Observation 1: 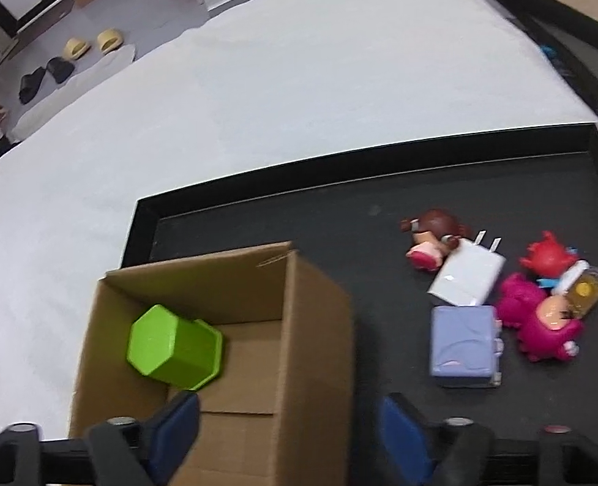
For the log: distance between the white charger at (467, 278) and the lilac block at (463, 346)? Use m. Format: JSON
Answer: {"estimate_m": 0.057}
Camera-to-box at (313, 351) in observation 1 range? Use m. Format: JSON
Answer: {"estimate_m": 0.232}
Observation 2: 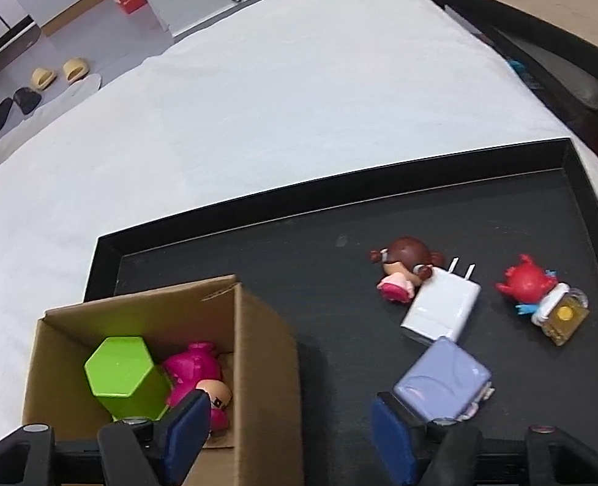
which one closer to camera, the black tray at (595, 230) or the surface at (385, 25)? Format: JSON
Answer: {"estimate": "black tray at (595, 230)"}
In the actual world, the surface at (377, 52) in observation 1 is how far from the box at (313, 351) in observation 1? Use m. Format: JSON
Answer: {"estimate_m": 0.359}
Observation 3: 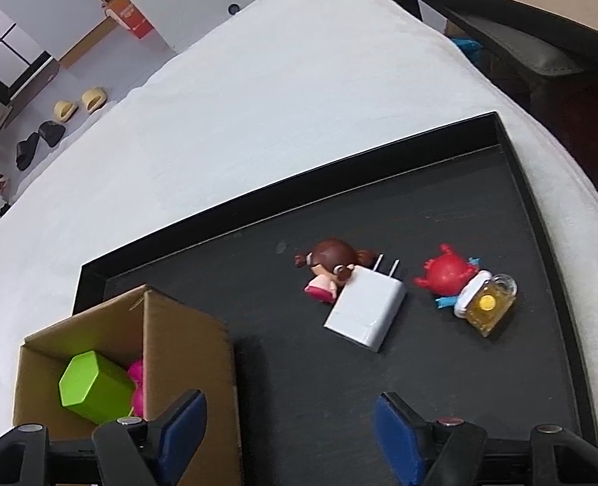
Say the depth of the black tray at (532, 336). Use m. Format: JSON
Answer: {"estimate_m": 0.247}
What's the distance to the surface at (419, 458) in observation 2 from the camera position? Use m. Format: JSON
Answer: {"estimate_m": 0.085}
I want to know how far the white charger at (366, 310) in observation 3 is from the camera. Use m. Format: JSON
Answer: {"estimate_m": 0.284}
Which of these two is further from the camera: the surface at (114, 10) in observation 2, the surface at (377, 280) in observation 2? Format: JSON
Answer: {"estimate": "surface at (114, 10) in observation 2"}
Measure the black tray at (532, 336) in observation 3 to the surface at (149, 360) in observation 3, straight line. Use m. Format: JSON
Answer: {"estimate_m": 0.227}
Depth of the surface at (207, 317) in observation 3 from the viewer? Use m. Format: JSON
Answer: {"estimate_m": 0.299}
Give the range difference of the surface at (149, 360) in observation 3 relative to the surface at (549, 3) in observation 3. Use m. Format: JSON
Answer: {"estimate_m": -0.147}
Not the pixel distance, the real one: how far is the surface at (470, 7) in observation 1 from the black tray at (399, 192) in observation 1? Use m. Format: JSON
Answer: {"estimate_m": 0.280}
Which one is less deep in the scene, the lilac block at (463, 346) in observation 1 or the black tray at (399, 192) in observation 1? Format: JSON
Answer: {"estimate": "lilac block"}
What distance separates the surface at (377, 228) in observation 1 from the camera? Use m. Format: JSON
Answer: {"estimate_m": 0.352}
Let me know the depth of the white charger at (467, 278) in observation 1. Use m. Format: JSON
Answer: {"estimate_m": 0.289}
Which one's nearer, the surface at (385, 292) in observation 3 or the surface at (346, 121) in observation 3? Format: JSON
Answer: {"estimate": "surface at (385, 292) in observation 3"}
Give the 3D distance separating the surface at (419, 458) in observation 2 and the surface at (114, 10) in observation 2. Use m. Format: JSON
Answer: {"estimate_m": 2.531}
